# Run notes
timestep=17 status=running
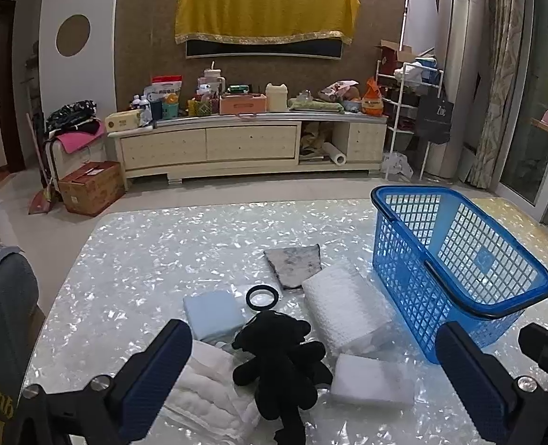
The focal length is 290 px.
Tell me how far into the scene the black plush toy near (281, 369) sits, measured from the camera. 26.4 cm.
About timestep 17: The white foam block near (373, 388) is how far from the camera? 26.2 cm.
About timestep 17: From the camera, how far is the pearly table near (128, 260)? 47.4 cm.
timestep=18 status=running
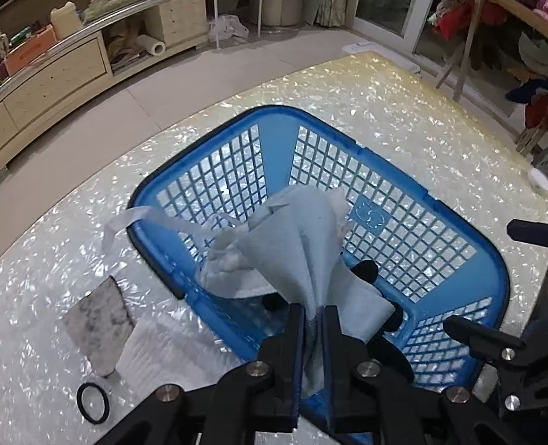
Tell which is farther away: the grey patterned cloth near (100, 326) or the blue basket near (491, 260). The grey patterned cloth.
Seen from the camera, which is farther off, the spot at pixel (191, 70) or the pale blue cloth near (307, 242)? The spot at pixel (191, 70).
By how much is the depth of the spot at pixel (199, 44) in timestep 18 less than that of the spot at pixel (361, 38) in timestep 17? 25.8 cm.
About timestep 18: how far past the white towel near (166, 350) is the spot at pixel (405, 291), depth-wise 5.3 cm.
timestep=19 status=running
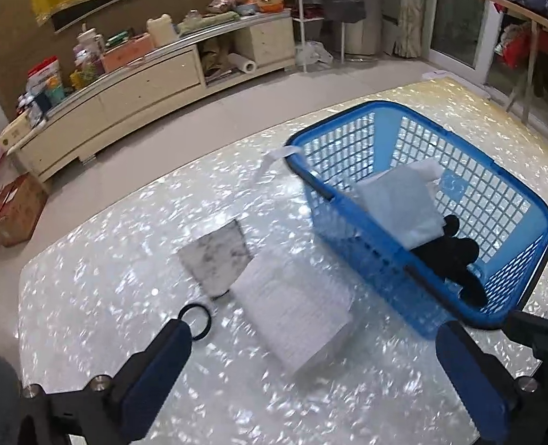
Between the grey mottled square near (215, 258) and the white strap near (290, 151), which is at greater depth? The grey mottled square.
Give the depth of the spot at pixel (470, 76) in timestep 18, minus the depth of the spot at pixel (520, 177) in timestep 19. 107.4 cm.
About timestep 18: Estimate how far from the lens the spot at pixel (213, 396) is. 6.6 cm.
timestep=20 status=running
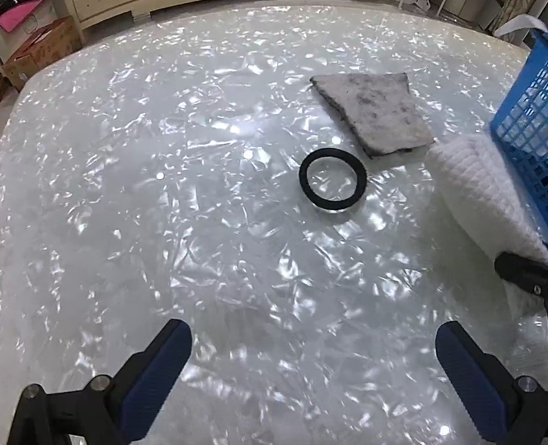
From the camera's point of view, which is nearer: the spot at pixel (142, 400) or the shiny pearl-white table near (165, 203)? The spot at pixel (142, 400).
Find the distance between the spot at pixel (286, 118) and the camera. 22.1 cm.
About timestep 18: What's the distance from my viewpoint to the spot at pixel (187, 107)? 117.5 cm.
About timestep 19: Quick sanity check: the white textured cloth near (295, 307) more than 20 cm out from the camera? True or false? True.
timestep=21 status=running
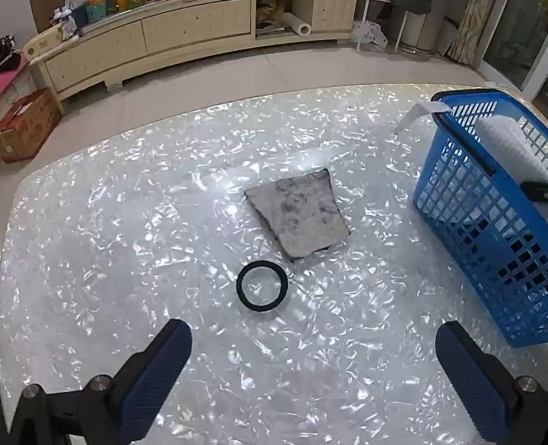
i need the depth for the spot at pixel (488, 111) 25.2 cm.
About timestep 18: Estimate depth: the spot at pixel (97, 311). 27.4 cm.
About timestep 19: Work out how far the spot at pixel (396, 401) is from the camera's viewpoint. 23.7 cm.
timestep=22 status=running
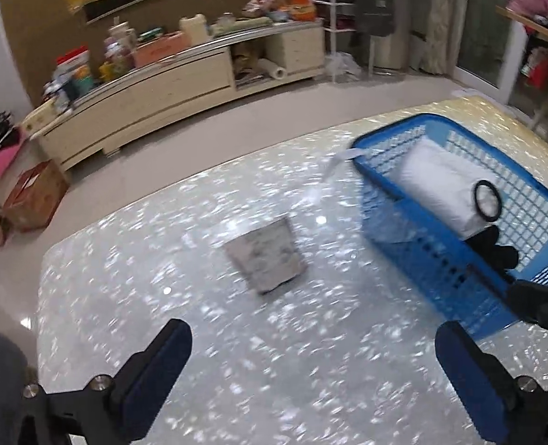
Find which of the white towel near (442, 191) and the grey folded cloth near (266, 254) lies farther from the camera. The grey folded cloth.
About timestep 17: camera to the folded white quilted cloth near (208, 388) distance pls 27.2 cm.
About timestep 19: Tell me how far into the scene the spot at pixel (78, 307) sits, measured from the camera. 36.1 cm.
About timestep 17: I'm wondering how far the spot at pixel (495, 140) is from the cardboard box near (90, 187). 275.7 cm.
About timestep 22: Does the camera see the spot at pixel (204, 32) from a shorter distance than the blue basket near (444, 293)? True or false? False.
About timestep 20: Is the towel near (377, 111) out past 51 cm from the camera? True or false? False.
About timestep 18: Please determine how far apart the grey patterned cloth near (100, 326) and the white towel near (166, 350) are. 10.5 cm.
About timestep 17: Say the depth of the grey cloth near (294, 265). 45.6 cm.
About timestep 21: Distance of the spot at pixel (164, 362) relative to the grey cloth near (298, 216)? 22.1 cm.
